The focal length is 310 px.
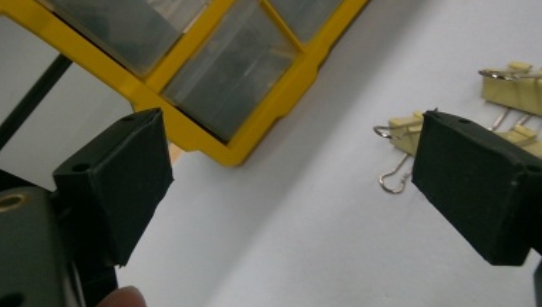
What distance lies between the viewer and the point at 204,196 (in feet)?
1.067

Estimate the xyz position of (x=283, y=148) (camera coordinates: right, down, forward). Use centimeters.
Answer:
(1.2, -0.5, 28.6)

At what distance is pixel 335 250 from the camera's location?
0.654 feet

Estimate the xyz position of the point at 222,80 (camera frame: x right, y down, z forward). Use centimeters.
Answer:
(-4.3, -6.5, 27.5)

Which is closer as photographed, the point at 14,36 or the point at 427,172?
the point at 427,172

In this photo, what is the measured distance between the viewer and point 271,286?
215 mm

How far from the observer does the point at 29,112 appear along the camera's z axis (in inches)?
36.97

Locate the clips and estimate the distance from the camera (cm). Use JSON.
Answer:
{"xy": [528, 88], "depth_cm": 16.1}

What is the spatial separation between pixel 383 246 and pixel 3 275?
6.93 inches

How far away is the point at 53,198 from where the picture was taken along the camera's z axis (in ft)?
0.224

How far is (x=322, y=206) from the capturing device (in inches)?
8.84

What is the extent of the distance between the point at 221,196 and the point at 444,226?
201 mm

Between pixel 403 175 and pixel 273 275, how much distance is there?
0.112m

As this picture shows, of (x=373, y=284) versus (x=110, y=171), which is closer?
(x=110, y=171)

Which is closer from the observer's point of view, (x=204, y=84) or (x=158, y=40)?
(x=158, y=40)

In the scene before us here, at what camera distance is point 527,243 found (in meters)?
0.071

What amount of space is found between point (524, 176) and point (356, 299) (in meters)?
0.136

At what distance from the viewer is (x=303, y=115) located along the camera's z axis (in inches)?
11.57
